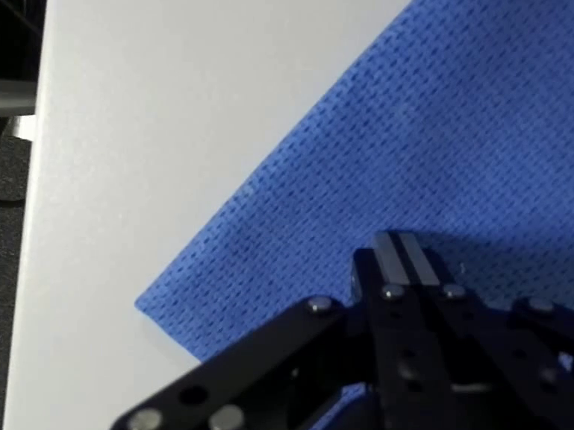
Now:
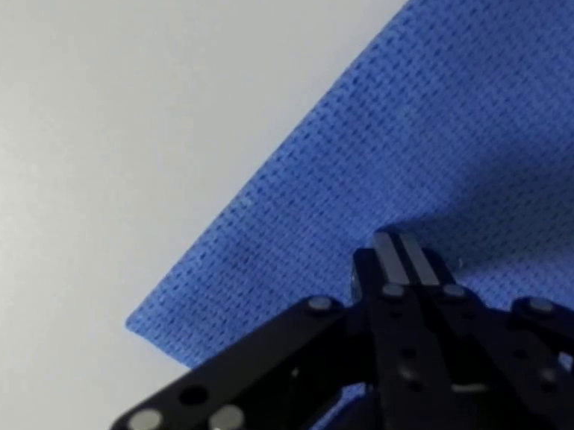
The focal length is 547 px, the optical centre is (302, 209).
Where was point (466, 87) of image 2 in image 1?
moved
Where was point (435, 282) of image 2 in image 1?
on the gripper
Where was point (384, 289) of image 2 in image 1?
on the gripper
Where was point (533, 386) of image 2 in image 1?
on the gripper
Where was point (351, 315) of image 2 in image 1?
on the gripper
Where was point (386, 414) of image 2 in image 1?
on the gripper
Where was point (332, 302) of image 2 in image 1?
on the gripper
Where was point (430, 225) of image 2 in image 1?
moved
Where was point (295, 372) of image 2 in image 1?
on the gripper
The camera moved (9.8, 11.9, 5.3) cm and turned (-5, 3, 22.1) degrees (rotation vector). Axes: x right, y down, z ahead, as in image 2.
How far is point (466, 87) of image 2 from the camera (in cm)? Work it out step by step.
Same point in image 1: it moved, so can't triangulate
Depth ≈ 15.6 cm
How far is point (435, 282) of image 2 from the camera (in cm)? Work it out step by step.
Same point in image 1: it moves with the camera, so can't triangulate
Depth ≈ 13.9 cm
